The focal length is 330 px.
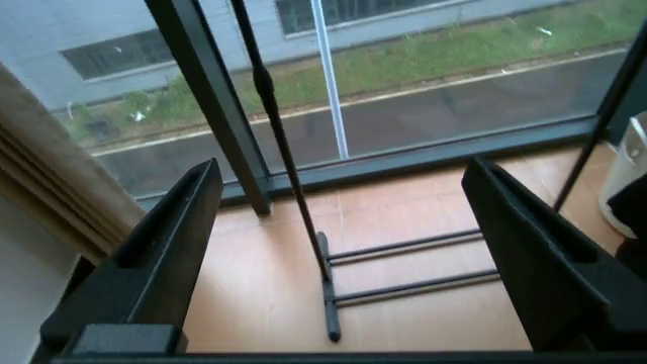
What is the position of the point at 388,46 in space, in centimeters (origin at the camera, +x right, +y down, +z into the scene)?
(24.0, -47.9, 114.7)

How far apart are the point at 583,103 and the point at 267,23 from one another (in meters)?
1.333

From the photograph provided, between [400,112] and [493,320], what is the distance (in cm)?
82.5

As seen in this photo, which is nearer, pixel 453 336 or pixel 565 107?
pixel 453 336

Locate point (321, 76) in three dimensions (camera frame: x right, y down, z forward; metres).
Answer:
(0.008, -0.397, 1.226)

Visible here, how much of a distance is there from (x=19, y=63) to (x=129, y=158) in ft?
1.586

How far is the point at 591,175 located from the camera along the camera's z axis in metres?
1.301

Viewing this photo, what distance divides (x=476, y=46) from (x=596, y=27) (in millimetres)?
406

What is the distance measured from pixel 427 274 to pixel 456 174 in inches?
19.75

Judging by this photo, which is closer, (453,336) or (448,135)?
(453,336)

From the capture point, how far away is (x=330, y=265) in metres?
1.253

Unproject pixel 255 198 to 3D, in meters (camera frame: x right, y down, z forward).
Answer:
(-0.278, 0.067, 1.422)

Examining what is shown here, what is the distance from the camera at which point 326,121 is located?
1.380 metres

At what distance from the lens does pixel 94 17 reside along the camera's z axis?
3.343 ft

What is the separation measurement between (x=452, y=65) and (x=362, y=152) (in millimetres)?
515

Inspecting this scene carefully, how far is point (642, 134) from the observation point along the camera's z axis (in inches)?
40.16

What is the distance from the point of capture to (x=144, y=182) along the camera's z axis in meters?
1.563

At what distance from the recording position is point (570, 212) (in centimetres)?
120.0

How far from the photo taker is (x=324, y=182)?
149.8cm

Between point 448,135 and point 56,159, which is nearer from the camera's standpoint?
point 56,159

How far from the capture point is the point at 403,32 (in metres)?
1.116
